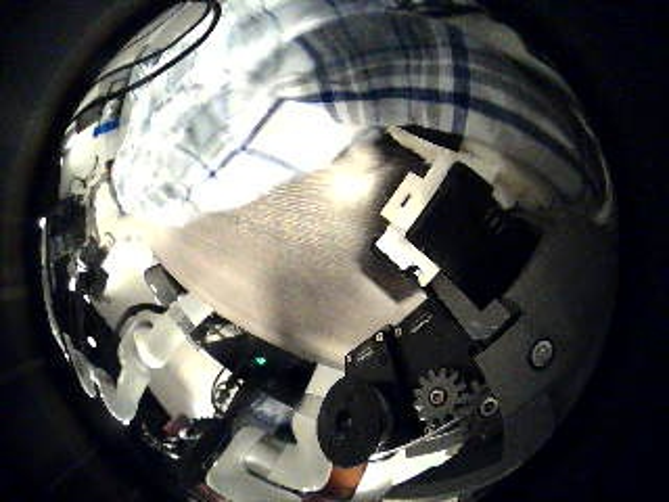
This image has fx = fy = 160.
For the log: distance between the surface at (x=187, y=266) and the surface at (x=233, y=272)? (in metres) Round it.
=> 0.16 metres or so.
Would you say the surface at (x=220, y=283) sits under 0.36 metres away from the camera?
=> yes
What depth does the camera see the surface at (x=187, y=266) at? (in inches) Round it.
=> 9 inches.
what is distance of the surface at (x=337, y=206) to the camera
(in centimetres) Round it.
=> That's 9 centimetres.
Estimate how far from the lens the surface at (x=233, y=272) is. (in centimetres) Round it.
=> 16 centimetres, roughly.
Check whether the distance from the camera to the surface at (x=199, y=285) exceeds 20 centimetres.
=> yes
